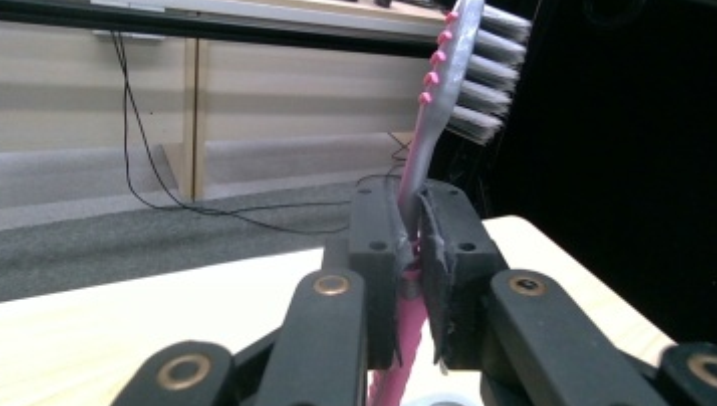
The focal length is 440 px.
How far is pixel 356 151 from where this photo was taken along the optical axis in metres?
2.055

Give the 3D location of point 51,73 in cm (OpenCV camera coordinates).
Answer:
(-80.5, -34.0, 113.3)

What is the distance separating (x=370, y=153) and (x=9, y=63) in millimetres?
1388

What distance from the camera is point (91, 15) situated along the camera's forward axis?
2.601 ft

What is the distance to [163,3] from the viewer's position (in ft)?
3.729

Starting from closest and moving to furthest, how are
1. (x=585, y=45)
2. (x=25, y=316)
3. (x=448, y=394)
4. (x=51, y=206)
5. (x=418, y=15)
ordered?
(x=448, y=394)
(x=25, y=316)
(x=585, y=45)
(x=51, y=206)
(x=418, y=15)

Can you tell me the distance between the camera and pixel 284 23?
3.368 feet

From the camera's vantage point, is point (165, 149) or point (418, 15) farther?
point (418, 15)

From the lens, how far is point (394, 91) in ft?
5.791

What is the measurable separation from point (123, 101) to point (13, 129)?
0.280 meters

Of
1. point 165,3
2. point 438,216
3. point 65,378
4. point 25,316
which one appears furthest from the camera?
point 165,3

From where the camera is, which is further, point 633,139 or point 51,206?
point 51,206

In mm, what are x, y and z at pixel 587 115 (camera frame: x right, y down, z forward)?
(695, -266, 1302)

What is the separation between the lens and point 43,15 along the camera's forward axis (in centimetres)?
75.9

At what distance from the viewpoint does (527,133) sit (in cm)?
149.3

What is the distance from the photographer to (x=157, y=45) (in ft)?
4.001

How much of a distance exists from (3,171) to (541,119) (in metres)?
1.816

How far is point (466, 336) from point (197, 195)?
162.3 centimetres

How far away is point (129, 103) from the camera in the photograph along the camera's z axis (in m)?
1.272

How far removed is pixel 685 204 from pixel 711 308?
0.266m

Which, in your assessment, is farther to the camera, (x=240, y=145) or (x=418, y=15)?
(x=240, y=145)

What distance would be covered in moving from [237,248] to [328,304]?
1.431 meters

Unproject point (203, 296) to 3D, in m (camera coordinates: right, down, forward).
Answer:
(-0.147, 0.089, 0.420)
